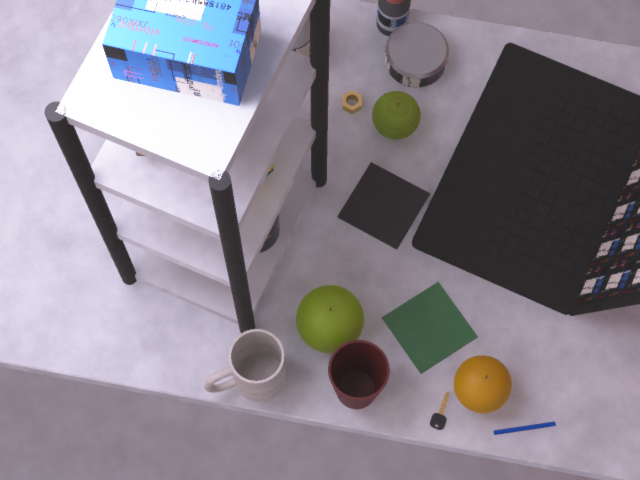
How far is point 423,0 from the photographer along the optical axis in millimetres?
2683

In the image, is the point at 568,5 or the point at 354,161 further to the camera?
the point at 568,5

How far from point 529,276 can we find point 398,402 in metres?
0.233

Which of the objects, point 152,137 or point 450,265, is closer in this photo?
point 152,137

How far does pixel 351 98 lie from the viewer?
5.554 ft

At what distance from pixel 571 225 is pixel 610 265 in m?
0.095

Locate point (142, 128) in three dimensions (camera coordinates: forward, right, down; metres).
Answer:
(1.145, -0.161, -0.101)

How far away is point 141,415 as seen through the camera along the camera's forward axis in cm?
237.8

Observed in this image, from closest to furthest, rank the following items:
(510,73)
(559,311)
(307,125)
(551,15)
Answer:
1. (307,125)
2. (559,311)
3. (510,73)
4. (551,15)

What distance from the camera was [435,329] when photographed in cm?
158.4

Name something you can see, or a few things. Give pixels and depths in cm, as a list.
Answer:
- key [440,416]: 154.5 cm
- nut [351,96]: 168.7 cm

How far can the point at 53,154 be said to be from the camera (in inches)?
65.58

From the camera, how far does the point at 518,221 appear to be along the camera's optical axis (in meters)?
1.623

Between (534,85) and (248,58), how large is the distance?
65.2cm

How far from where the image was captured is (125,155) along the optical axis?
51.42 inches

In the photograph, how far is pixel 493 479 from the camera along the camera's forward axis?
2.339 metres

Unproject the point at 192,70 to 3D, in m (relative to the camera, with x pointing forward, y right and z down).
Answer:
(1.106, -0.112, -0.149)

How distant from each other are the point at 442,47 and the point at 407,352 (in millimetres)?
416
